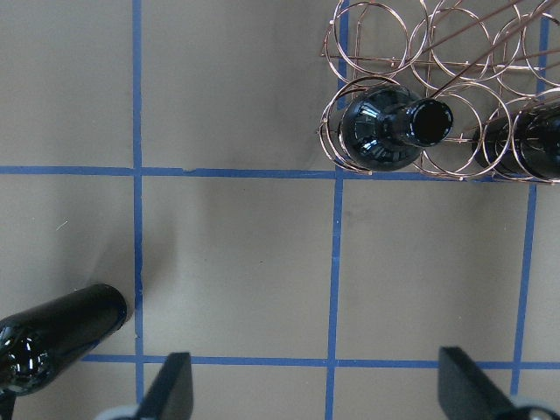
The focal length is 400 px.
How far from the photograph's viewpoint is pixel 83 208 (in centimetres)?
49.5

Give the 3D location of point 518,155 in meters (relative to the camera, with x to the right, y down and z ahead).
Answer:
(0.219, -0.049, 0.378)

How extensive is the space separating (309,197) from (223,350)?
224 mm

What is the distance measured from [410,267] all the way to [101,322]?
364mm

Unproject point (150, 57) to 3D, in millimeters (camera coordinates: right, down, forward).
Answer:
(-159, -177, 475)

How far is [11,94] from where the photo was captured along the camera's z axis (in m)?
0.479

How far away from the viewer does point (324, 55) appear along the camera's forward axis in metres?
0.474

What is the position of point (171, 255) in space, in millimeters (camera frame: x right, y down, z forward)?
(-140, 59, 501)

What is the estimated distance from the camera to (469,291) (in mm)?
507

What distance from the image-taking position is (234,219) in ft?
1.630

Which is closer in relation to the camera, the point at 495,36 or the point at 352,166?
the point at 352,166

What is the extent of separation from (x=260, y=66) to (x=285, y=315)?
0.305 metres

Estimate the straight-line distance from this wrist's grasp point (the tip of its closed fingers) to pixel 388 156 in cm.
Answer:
20.3

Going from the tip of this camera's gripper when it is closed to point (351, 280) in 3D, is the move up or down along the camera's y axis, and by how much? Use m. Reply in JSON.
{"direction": "down", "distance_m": 0.031}

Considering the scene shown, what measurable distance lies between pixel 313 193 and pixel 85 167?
0.915 feet

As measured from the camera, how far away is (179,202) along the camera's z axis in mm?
494

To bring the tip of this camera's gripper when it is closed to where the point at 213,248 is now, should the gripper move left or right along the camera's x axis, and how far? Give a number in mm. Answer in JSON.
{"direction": "left", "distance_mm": 99}

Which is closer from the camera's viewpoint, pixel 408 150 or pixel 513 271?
pixel 408 150

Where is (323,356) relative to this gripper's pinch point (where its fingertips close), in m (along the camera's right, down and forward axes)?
(0.038, 0.131, 0.357)

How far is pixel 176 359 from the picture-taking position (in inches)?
5.43

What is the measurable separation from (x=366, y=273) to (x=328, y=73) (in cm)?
24.7

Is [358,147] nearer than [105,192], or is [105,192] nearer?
[358,147]

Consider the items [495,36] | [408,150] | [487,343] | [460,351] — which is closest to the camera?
[460,351]

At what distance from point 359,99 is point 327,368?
0.350 meters

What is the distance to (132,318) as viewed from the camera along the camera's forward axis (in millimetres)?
510

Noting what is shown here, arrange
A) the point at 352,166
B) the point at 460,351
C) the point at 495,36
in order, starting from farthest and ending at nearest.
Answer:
1. the point at 495,36
2. the point at 352,166
3. the point at 460,351

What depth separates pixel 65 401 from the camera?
52.2 cm
